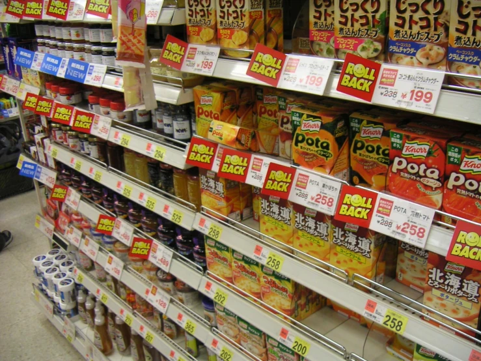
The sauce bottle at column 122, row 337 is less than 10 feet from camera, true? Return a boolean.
true
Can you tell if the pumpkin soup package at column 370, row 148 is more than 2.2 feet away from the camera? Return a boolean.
true
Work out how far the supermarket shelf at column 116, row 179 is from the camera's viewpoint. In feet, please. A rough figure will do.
approx. 7 feet
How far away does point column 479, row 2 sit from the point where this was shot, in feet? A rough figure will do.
approx. 4 feet
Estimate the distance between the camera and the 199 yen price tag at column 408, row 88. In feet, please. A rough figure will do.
approx. 4 feet
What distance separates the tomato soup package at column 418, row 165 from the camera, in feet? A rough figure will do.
approx. 4 feet
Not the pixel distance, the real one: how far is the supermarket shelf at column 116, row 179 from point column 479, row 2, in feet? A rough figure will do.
approx. 4 feet
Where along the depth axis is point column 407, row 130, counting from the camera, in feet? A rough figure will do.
approx. 4 feet
